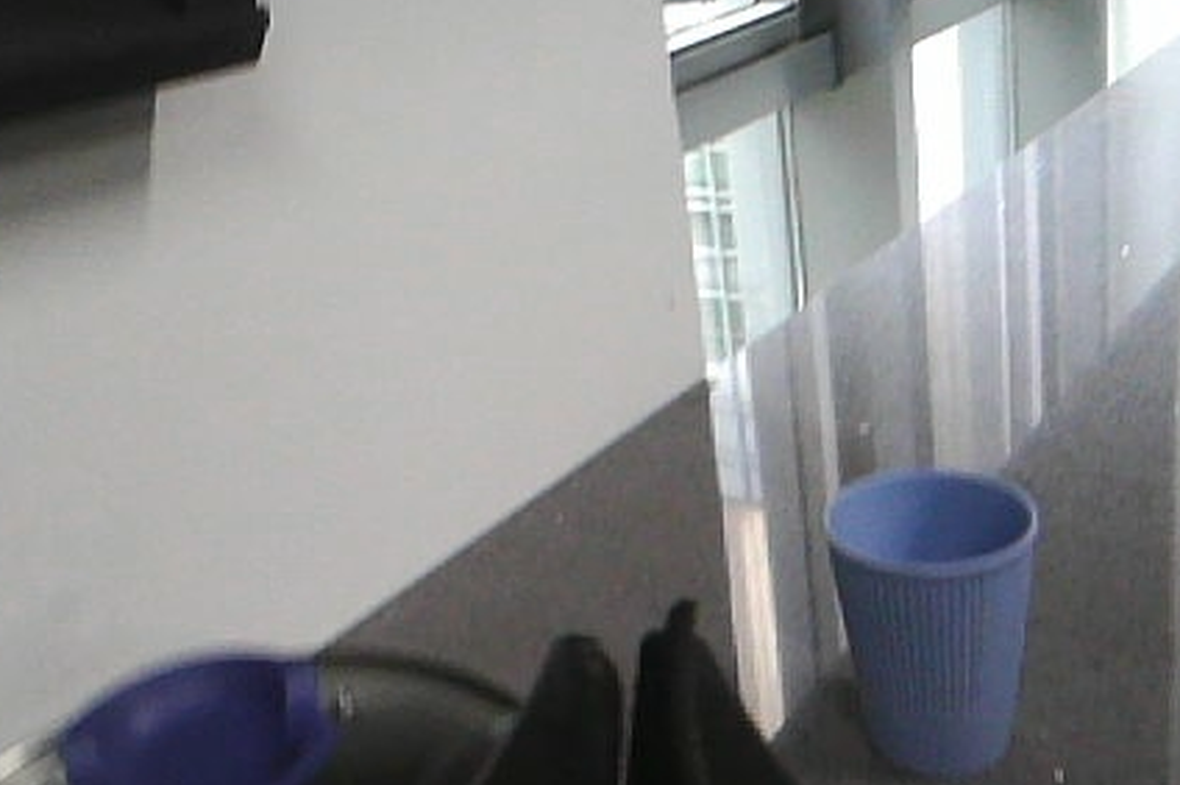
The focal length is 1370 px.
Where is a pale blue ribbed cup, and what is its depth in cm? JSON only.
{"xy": [919, 602], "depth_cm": 50.6}
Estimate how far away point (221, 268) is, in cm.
56.9
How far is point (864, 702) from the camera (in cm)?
56.8
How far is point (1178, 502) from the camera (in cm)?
73.7
